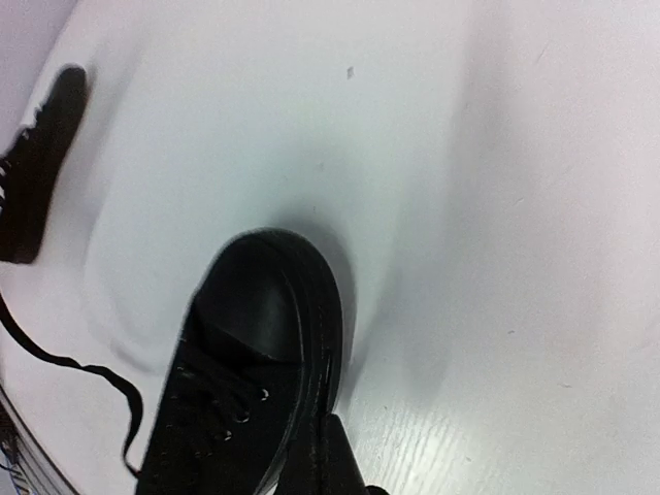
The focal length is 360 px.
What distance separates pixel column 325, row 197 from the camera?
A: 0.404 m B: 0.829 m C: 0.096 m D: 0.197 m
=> D
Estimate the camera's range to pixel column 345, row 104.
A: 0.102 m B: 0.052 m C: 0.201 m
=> C
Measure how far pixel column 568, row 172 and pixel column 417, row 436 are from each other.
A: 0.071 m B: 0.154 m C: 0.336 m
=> B
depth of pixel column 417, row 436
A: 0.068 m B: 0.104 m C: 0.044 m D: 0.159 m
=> D
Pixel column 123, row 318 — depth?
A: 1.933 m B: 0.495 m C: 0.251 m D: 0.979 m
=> C
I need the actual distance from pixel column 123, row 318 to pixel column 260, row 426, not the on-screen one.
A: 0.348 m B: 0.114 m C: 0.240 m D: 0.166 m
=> D
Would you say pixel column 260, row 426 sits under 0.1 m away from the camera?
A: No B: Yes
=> A
